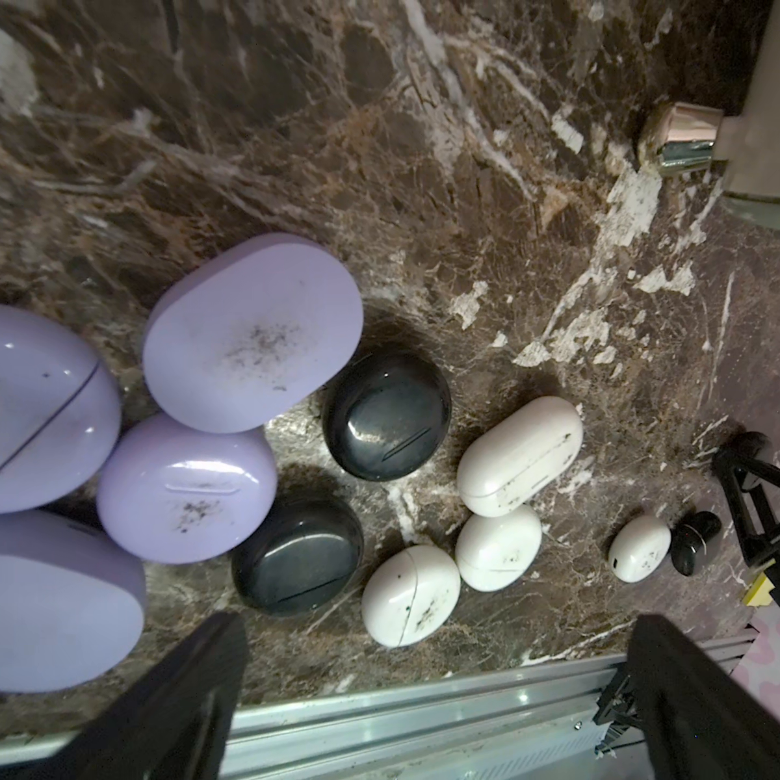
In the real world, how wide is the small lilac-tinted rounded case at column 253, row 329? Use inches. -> About 2.2 inches across.
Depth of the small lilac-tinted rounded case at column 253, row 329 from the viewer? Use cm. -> I'd estimate 11.2 centimeters.
